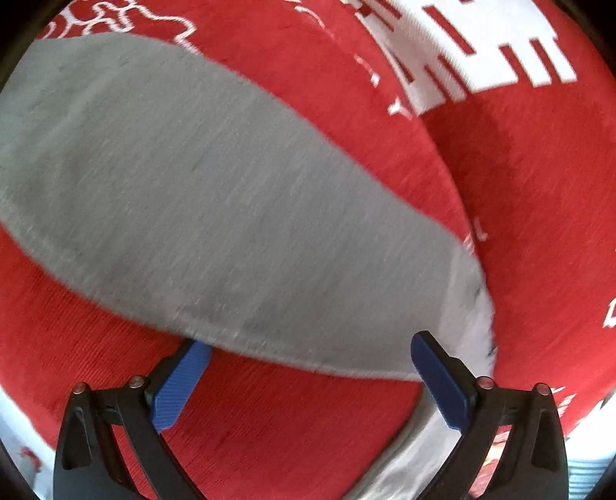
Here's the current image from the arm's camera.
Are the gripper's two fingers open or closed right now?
The two fingers are open, with a gap between them.
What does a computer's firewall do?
Blocks unwanted network traffic
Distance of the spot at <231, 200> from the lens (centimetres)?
Approximately 10.6 cm.
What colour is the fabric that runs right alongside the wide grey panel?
Red
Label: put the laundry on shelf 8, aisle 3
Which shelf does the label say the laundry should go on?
Shelf 8
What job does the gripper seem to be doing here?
Handling a piece of clothing or fabric
